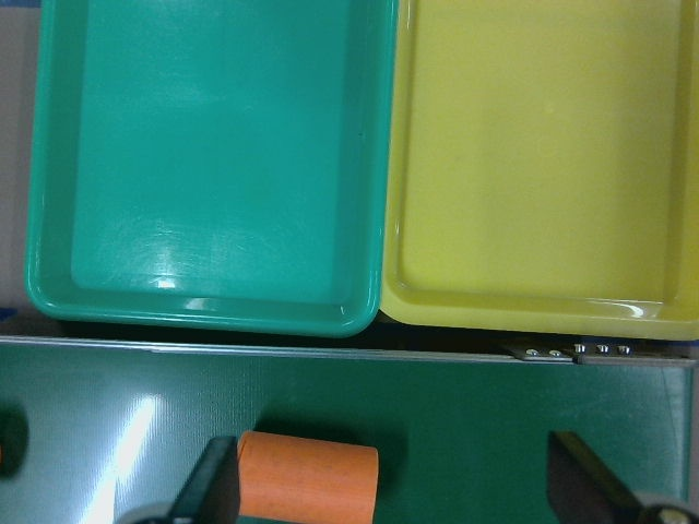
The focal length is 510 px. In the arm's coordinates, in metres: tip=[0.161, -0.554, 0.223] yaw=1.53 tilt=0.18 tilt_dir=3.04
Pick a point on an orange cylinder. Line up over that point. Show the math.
Orange cylinder: at (304, 480)
Where the gripper would land: (370, 370)
Gap right in the picture: about -0.039 m
Gap up in the picture: about -0.056 m
Picture right, in the arm's axes = (cos(yaw), sin(yaw)) = (cos(1.53), sin(1.53)) = (0.041, 0.999)
Picture up, in the arm's axes = (-sin(yaw), cos(yaw)) = (-0.999, 0.041)
Move = gap right * picture right + gap up * picture up = -0.039 * (0.041, 0.999) + (-0.056) * (-0.999, 0.041) = (0.054, -0.041) m
Target = tip + move = (0.161, -0.554) + (0.054, -0.041) = (0.215, -0.595) m
Length of the move = sqrt(0.054^2 + (-0.041)^2) = 0.068 m
Lined up already (within 0.02 m)? 0.068 >= 0.02, so no
